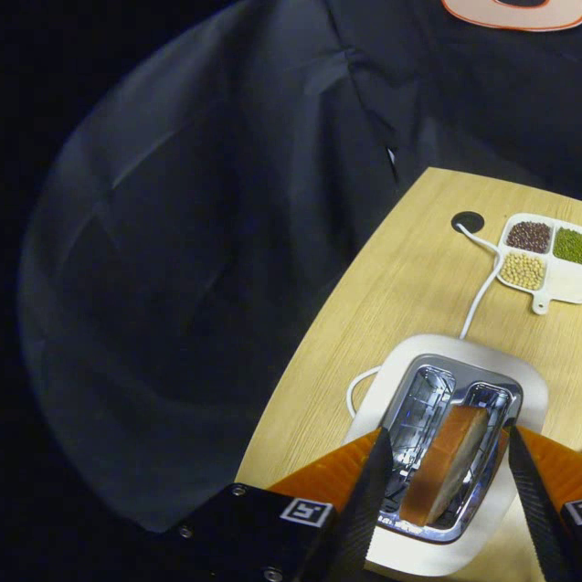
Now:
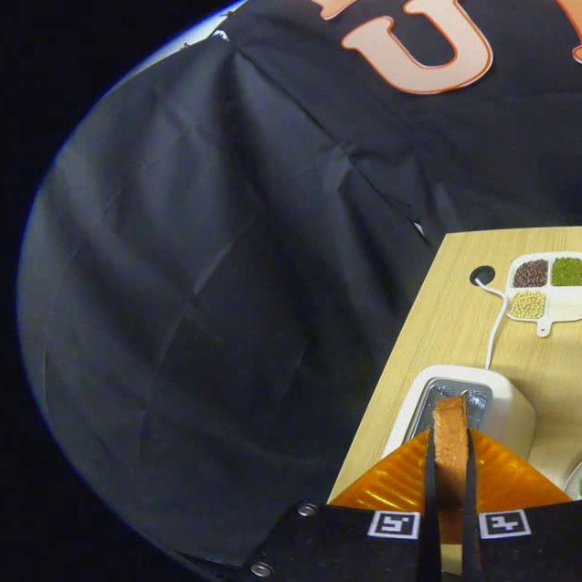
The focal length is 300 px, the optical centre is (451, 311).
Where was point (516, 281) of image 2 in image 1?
[511, 240]
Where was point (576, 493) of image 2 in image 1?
hidden
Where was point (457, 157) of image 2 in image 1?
[474, 92]
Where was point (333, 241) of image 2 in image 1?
[291, 150]
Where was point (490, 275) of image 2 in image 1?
[477, 224]
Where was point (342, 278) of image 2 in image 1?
[285, 195]
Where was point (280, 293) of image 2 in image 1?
[210, 202]
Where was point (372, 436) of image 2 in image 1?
[292, 405]
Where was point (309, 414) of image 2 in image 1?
[212, 356]
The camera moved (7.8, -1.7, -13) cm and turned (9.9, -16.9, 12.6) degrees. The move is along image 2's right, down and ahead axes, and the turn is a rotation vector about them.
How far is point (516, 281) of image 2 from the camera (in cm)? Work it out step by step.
Same point in image 1: (511, 240)
Lens distortion: too large to triangulate
Depth ≈ 55.1 cm
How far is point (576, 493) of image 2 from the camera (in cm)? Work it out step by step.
Same point in image 1: hidden, so can't triangulate
Depth ≈ 28.9 cm
